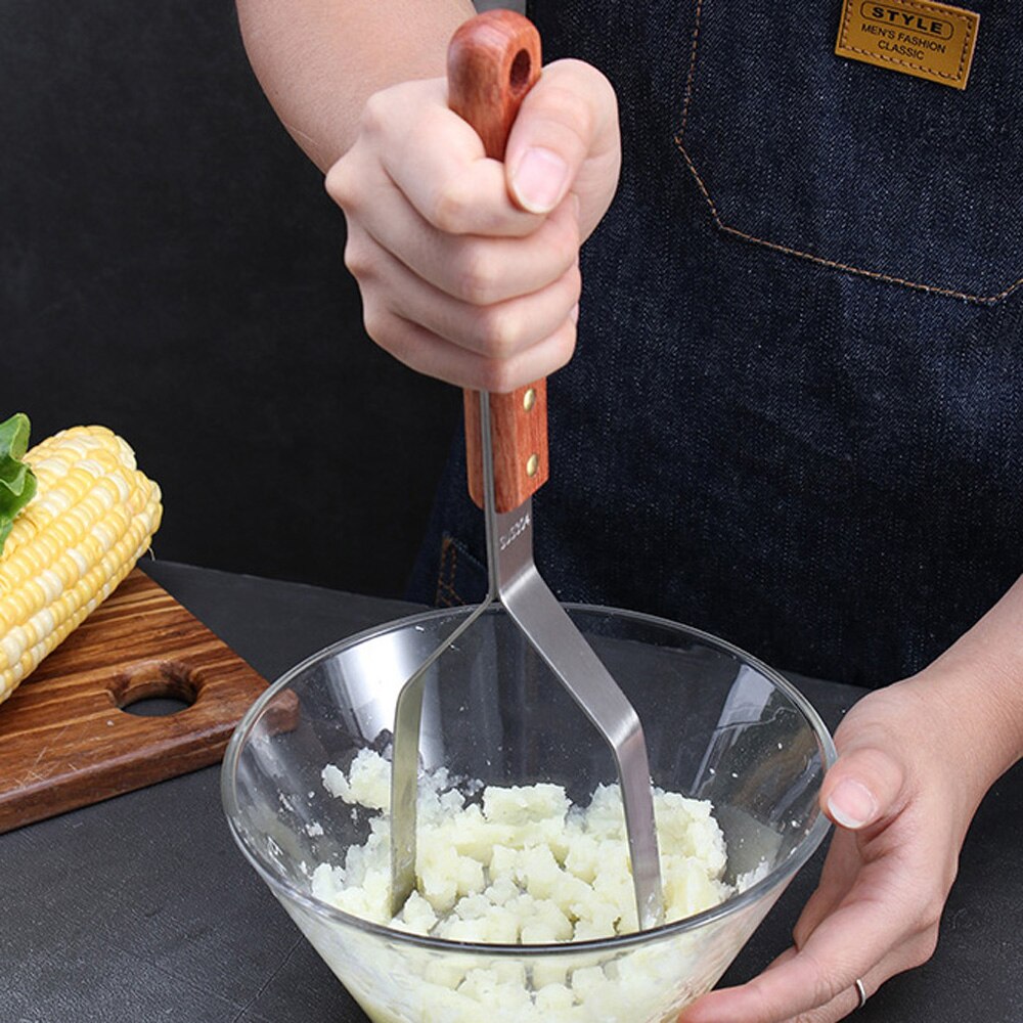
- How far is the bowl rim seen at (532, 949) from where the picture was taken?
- 669 millimeters.
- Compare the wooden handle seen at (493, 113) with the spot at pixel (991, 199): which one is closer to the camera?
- the wooden handle seen at (493, 113)
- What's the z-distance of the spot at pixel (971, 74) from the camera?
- That's 913 millimeters.
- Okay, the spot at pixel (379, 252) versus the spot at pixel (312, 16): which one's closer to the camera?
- The nearer one is the spot at pixel (379, 252).
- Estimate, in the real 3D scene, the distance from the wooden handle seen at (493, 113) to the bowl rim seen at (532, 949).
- Around 239 millimeters.
